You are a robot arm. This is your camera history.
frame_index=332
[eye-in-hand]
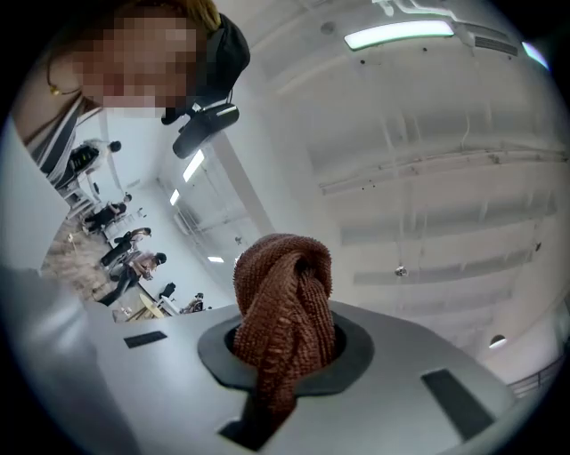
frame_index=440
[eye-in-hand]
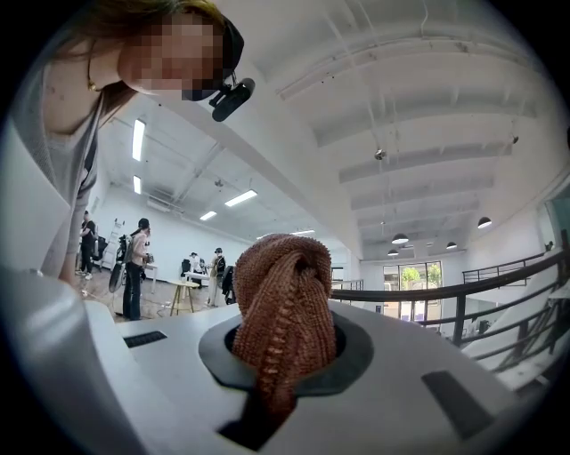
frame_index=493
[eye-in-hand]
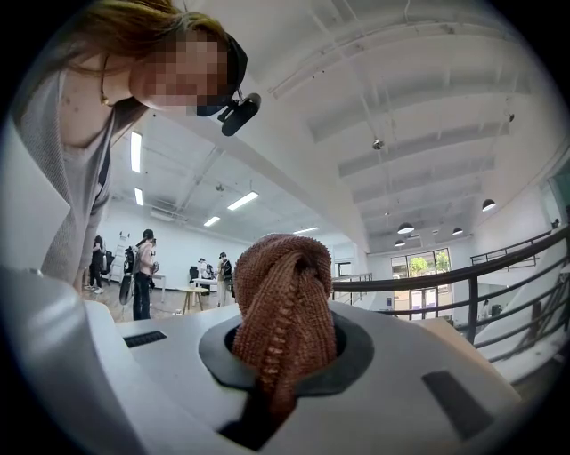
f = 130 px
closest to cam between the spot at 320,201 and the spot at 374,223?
spot at 320,201

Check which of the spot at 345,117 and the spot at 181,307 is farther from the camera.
spot at 181,307

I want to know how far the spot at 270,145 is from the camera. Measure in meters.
1.37

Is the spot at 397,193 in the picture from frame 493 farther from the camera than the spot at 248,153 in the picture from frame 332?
yes

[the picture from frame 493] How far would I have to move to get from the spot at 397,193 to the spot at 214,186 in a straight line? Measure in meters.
6.22

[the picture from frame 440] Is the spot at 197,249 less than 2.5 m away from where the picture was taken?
no

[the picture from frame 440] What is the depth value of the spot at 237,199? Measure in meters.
3.48

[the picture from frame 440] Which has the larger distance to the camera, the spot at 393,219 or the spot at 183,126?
spot at 393,219

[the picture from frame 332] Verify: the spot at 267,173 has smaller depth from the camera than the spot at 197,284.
yes

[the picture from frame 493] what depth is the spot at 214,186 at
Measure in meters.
3.96

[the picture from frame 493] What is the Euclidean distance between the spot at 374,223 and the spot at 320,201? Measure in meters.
4.99

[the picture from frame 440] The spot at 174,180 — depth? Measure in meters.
3.69

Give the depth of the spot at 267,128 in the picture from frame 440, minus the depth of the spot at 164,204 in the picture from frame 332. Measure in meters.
-3.67

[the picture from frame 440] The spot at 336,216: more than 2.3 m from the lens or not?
yes

